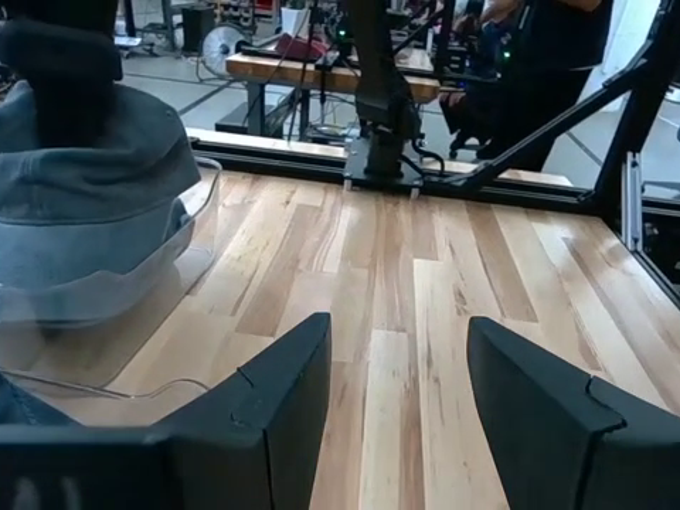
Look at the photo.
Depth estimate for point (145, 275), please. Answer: 389 mm.
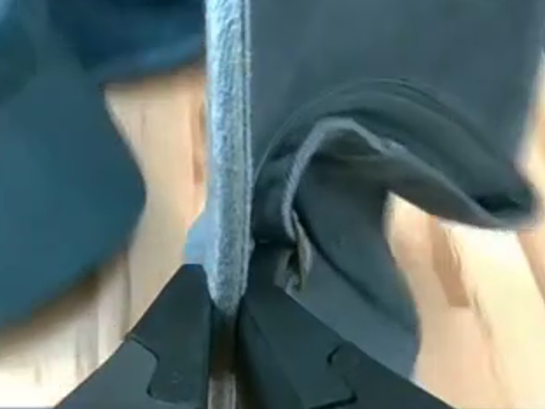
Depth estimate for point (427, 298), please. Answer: 283 mm.
